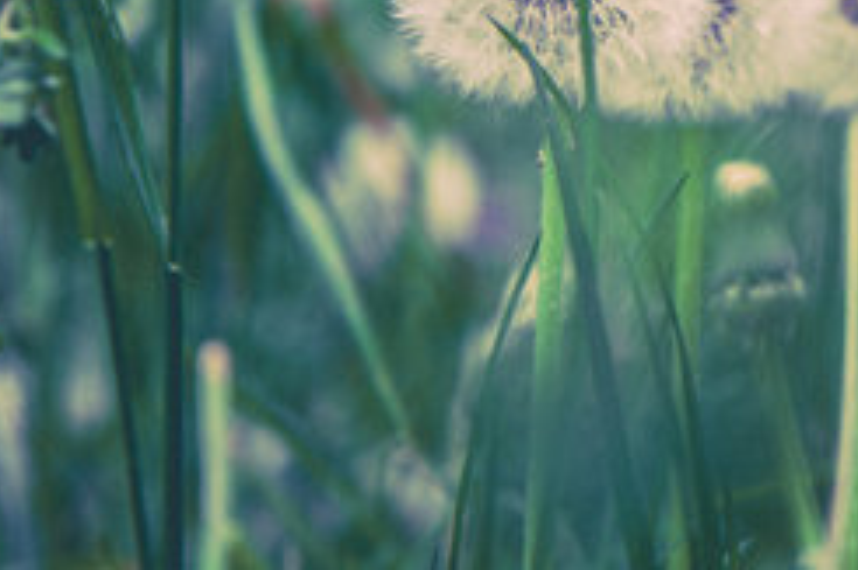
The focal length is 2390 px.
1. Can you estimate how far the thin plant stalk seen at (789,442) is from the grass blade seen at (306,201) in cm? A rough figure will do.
11 cm
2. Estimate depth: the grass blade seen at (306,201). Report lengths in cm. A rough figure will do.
44 cm
